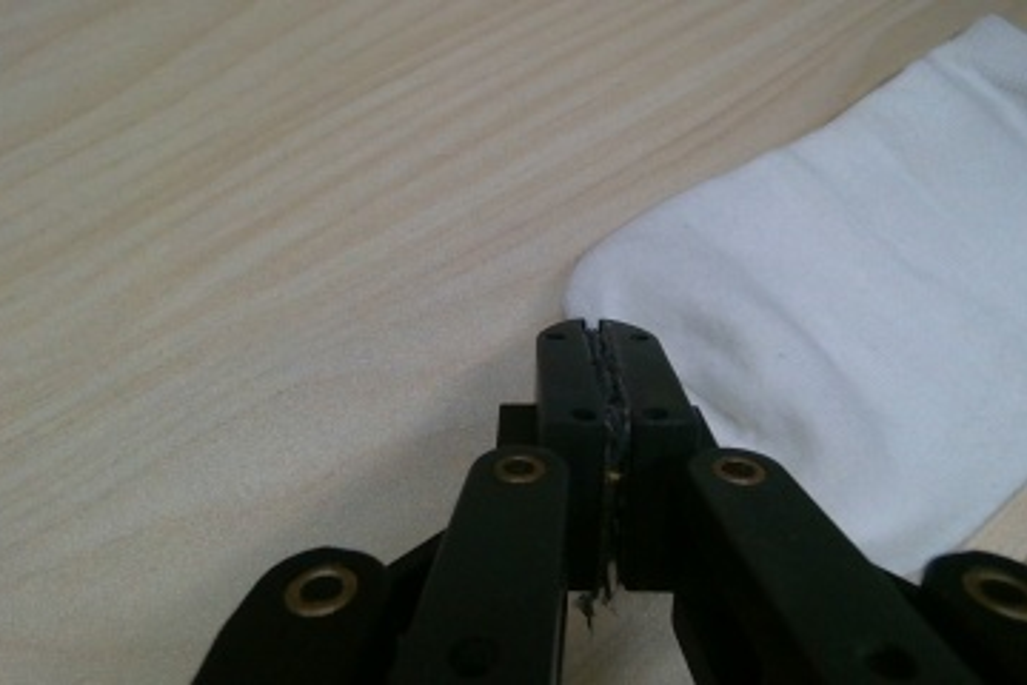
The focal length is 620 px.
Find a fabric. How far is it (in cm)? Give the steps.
Pixel: (885, 286)
Edge pixels: (825, 130), (1024, 480)
Size in the image = √((1024 − 825)² + (480 − 130)²) = 403 px
True size ≈ 8.7 cm
Distance = focal length × true size ÷ size in the image = 620 × 8.7 ÷ 403 = 13.4 cm
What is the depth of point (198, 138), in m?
0.131
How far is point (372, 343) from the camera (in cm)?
11.6
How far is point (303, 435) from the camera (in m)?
0.108
